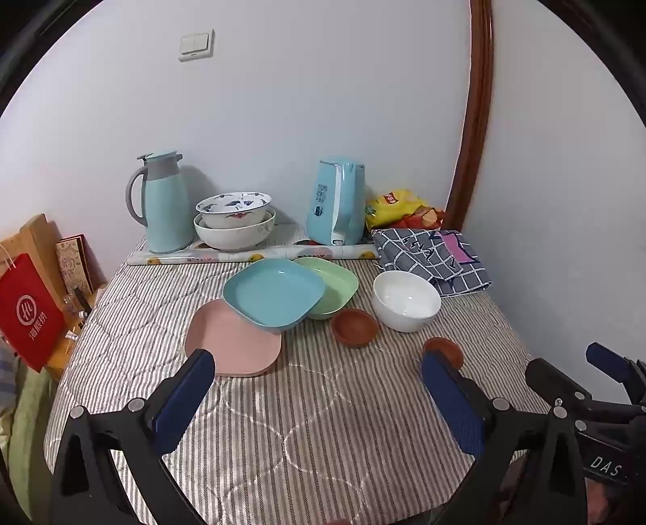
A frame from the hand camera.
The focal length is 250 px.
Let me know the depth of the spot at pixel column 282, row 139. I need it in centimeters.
I'd estimate 55.5 centimeters.
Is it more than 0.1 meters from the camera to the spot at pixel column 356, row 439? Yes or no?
Yes.
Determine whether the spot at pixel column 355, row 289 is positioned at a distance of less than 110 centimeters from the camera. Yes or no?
Yes.
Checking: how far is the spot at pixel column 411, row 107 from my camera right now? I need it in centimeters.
The depth is 53.9 centimeters.
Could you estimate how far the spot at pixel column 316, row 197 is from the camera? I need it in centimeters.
54.9 centimeters or so.
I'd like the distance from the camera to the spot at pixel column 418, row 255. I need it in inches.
20.4 inches from the camera.
